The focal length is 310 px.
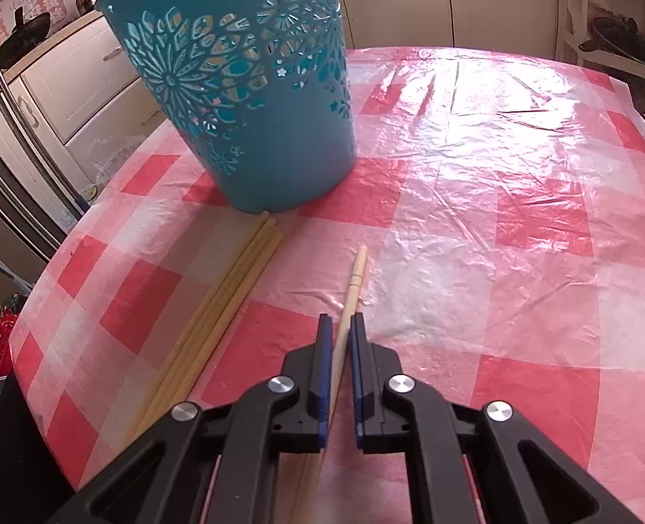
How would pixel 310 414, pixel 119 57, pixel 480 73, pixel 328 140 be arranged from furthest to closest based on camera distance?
pixel 119 57, pixel 480 73, pixel 328 140, pixel 310 414

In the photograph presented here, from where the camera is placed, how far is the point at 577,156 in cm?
14.8

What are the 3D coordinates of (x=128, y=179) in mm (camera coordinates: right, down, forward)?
(-200, -81, 267)

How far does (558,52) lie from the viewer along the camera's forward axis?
2.033 ft

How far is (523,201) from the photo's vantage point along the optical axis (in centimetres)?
14.3

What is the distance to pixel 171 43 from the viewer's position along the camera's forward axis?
9.4 centimetres

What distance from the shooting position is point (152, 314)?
165 millimetres

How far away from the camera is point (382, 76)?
263 millimetres

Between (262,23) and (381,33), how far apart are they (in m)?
1.085

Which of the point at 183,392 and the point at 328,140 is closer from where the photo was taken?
the point at 183,392

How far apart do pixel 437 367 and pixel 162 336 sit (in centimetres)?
14.0

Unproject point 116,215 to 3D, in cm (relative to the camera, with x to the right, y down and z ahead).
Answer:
(-18.9, -4.0, 23.8)

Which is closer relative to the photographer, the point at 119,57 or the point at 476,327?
the point at 476,327

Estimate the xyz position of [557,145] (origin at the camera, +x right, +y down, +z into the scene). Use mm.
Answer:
(161, -79, 158)

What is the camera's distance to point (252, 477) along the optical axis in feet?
0.161

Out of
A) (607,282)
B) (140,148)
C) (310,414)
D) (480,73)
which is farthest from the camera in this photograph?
(140,148)

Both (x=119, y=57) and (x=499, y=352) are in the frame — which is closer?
(x=499, y=352)

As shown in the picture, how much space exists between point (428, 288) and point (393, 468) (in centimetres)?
7.8

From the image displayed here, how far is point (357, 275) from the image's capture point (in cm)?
14.5

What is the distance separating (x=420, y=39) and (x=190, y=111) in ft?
3.543

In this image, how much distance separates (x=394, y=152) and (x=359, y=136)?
34 mm

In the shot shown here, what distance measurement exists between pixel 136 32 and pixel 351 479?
0.655 feet

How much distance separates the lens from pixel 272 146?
0.483 ft
